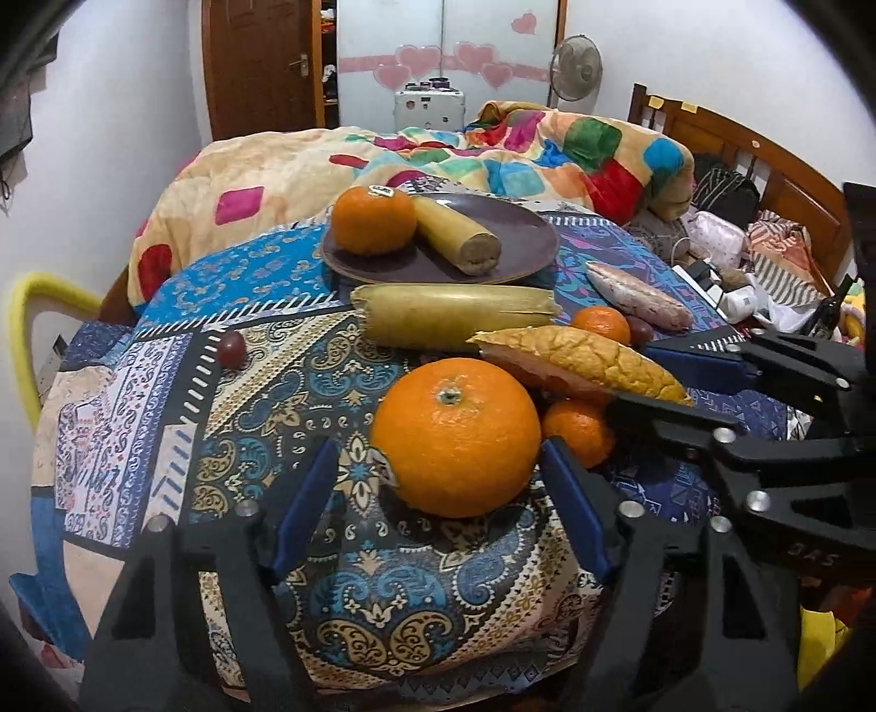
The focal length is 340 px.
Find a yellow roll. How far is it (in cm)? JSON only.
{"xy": [457, 236], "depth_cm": 21.9}
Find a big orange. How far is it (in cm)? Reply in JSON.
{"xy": [456, 436], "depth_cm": 10.2}
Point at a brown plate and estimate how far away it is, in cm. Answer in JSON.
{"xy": [515, 241], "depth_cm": 27.4}
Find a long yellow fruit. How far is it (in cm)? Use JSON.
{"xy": [455, 316], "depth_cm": 17.0}
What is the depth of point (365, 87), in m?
1.476
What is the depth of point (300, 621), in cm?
8.5
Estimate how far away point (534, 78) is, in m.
1.575
